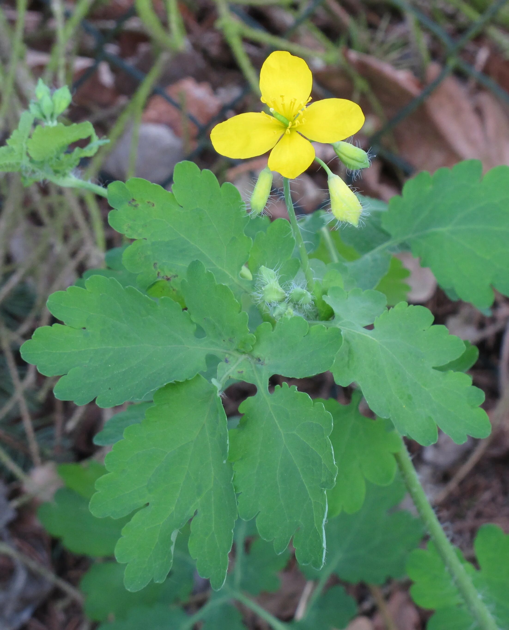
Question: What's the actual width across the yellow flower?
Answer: 2.4 centimeters

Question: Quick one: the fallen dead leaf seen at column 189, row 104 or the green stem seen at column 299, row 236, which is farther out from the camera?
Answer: The fallen dead leaf is more distant.

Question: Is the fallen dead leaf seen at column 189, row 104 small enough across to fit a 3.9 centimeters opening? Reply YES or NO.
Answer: YES

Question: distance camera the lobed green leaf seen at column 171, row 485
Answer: I'd say 12.1 centimeters.

